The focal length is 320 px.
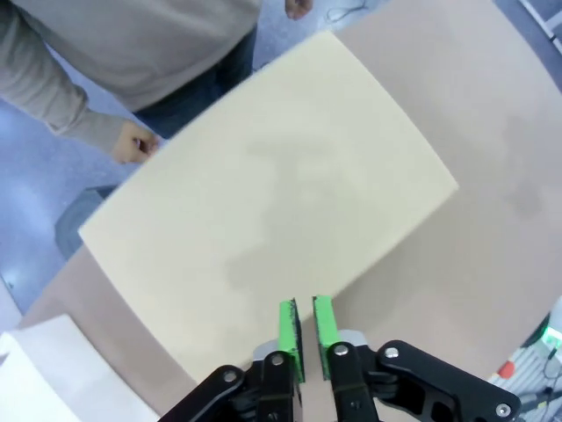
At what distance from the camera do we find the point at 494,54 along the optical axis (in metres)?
0.403

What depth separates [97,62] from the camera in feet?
1.183

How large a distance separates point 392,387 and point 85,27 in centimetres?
43.2

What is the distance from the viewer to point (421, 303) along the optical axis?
1.349 ft

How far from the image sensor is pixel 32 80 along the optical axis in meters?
0.293

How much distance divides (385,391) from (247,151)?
23.6cm

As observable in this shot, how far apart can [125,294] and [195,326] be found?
79mm

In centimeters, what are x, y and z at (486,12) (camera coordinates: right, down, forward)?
(36.6, -36.3, 40.1)

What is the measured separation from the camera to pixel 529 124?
0.405m

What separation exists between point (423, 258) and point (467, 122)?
213 mm

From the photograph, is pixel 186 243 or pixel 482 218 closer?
pixel 186 243

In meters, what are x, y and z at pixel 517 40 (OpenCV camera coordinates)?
(0.431, -0.319, 0.401)

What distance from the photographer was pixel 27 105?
1.048ft

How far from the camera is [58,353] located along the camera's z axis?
0.330m

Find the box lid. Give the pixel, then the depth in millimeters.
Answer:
(271, 201), 288 millimeters

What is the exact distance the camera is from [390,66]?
0.404m

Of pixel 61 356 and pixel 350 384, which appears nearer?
pixel 350 384
